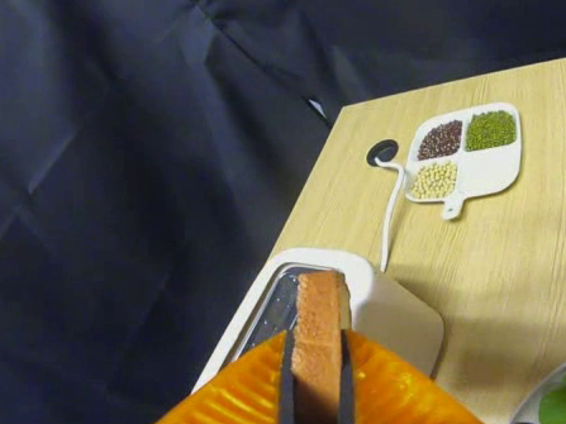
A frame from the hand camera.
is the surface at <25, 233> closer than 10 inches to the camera no
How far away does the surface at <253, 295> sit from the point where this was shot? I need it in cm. 35 centimetres
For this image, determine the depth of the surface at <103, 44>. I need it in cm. 81 centimetres
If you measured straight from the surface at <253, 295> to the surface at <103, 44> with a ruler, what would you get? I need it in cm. 78 centimetres
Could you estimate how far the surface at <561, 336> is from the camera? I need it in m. 0.29 metres
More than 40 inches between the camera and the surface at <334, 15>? no
